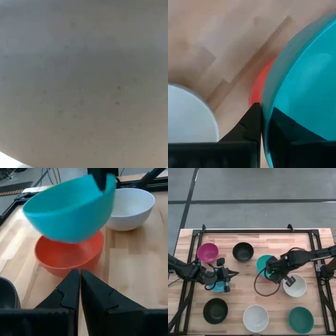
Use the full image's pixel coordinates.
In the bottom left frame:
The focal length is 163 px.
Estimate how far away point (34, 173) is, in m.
3.784
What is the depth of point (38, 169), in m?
3.961
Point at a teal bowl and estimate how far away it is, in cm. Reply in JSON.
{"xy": [71, 208], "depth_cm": 20.3}
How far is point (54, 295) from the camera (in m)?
0.069
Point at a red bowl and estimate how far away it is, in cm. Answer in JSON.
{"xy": [68, 256], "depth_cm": 40.1}
